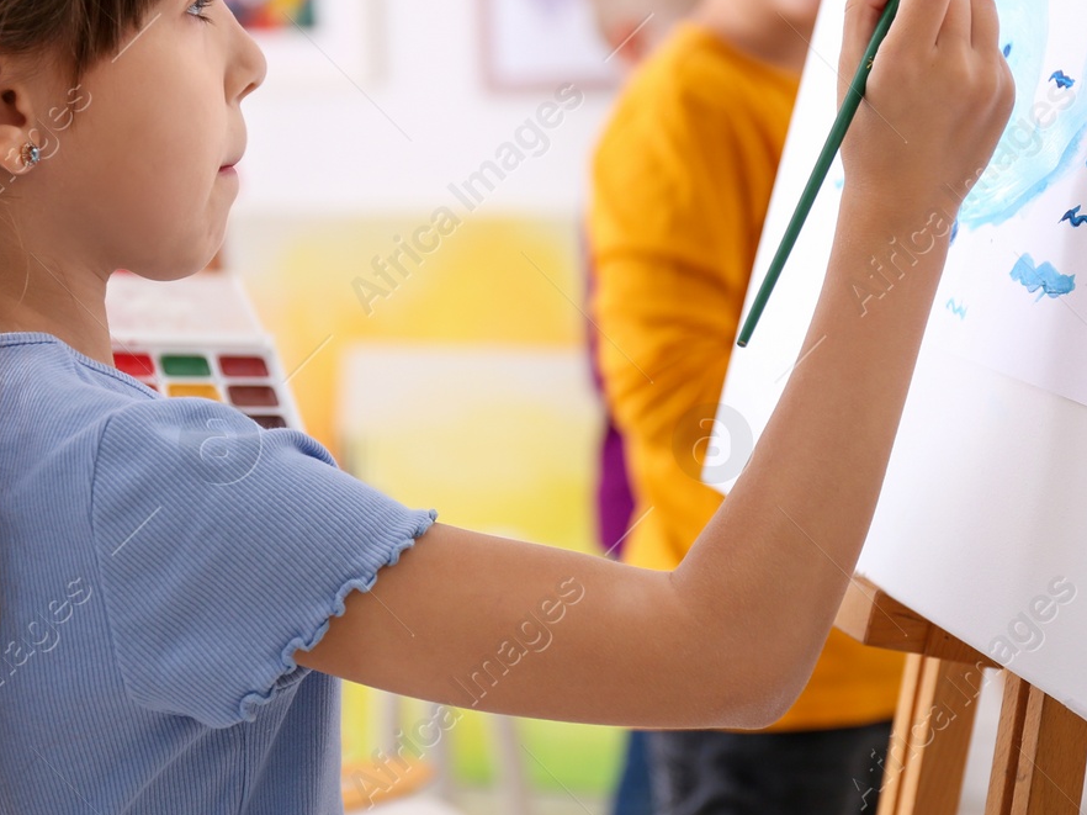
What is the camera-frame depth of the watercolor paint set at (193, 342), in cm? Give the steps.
Edge pixels: (113, 364), (281, 364)
True size parallel to the image plane ≈ 11.0 cm
Size in pixels = 281 - 113 = 168 px
Focal length ≈ 1640 px
Depth = focal length * true size / size in pixels = 1640 * 11.0 / 168 = 107.4 cm
